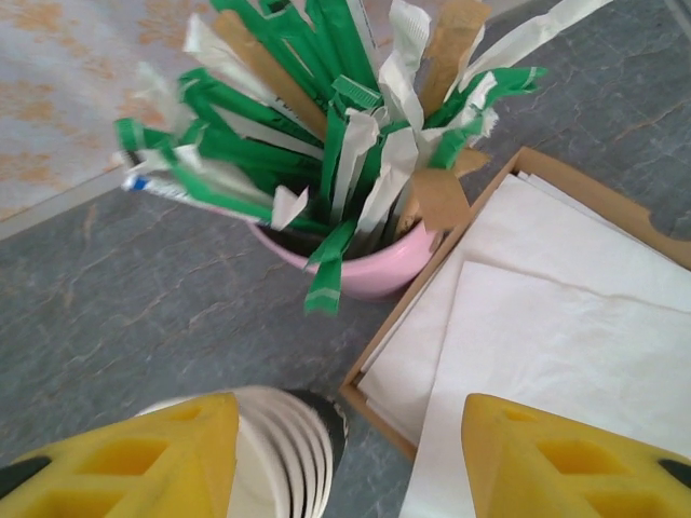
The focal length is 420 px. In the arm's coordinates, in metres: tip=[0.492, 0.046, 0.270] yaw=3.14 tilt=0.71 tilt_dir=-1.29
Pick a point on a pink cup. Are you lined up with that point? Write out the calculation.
Pink cup: at (382, 264)
Where the gripper would land if it went straight down: (422, 371)
Offset right in the picture ≈ -0.009 m
Offset up in the picture ≈ 0.055 m
Picture right, in the arm's axes = (cos(yaw), sin(yaw)) = (cos(3.14), sin(3.14)) = (-1.000, 0.002)
Picture up, in the arm's axes = (-sin(yaw), cos(yaw)) = (-0.002, -1.000)
Move = offset right × picture right + offset up × picture up = -0.009 × (-1.000, 0.002) + 0.055 × (-0.002, -1.000) = (0.009, -0.055) m
Target = tip + move = (0.492, 0.046) + (0.009, -0.055) = (0.501, -0.009) m
Distance to move = √(0.009² + (-0.055)²) = 0.056 m
Lined up (within 0.02 m)? 0.056 ≥ 0.02, so no
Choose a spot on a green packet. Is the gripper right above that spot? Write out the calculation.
Green packet: at (512, 81)
Where the gripper would land if it went straight down: (422, 371)
Offset right in the picture ≈ 0.047 m
Offset up in the picture ≈ 0.100 m
Picture right, in the arm's axes = (cos(yaw), sin(yaw)) = (cos(3.14), sin(3.14)) = (-1.000, 0.002)
Picture up, in the arm's axes = (-sin(yaw), cos(yaw)) = (-0.002, -1.000)
Move = offset right × picture right + offset up × picture up = 0.047 × (-1.000, 0.002) + 0.100 × (-0.002, -1.000) = (-0.047, -0.100) m
Target = tip + move = (0.492, 0.046) + (-0.047, -0.100) = (0.445, -0.054) m
Distance to move = √((-0.047)² + (-0.100)²) = 0.110 m
Lined up (within 0.02 m)? 0.110 ≥ 0.02, so no
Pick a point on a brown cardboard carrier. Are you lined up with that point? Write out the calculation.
Brown cardboard carrier: at (615, 207)
Where the gripper would land if it went straight down: (422, 371)
Offset right in the picture ≈ 0.134 m
Offset up in the picture ≈ 0.106 m
Picture right, in the arm's axes = (cos(yaw), sin(yaw)) = (cos(3.14), sin(3.14)) = (-1.000, 0.002)
Picture up, in the arm's axes = (-sin(yaw), cos(yaw)) = (-0.002, -1.000)
Move = offset right × picture right + offset up × picture up = 0.134 × (-1.000, 0.002) + 0.106 × (-0.002, -1.000) = (-0.134, -0.106) m
Target = tip + move = (0.492, 0.046) + (-0.134, -0.106) = (0.358, -0.060) m
Distance to move = √((-0.134)² + (-0.106)²) = 0.171 m
Lined up (within 0.02 m)? 0.171 ≥ 0.02, so no
